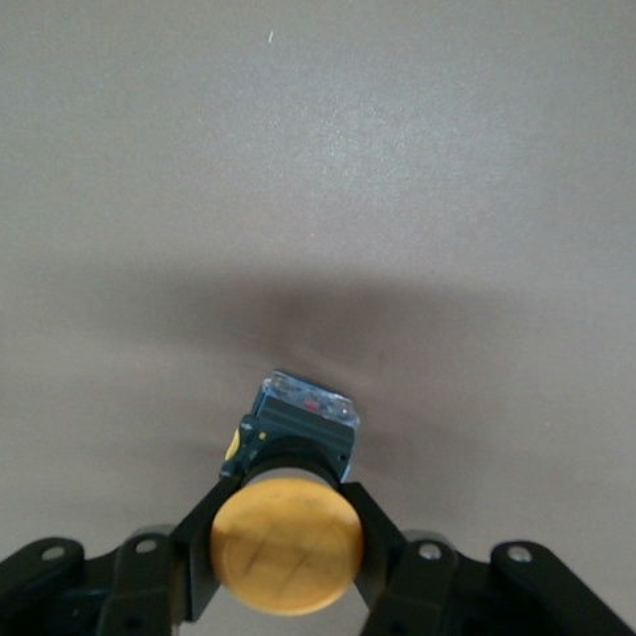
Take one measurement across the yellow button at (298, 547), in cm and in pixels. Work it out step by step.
True size ≈ 3.6 cm
Endpoints: (211, 547), (362, 547)
Apparent size = 362 − 211 = 151 px
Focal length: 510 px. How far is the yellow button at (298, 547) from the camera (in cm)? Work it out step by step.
Depth = focal length × true size / apparent size = 510 × 3.6 / 151 = 12.2 cm
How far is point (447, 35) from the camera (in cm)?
18.1
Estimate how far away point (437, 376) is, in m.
0.203
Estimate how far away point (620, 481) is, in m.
0.209
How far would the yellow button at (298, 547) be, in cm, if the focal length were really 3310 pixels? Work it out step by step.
Depth = focal length × true size / apparent size = 3310 × 3.6 / 151 = 78.9 cm
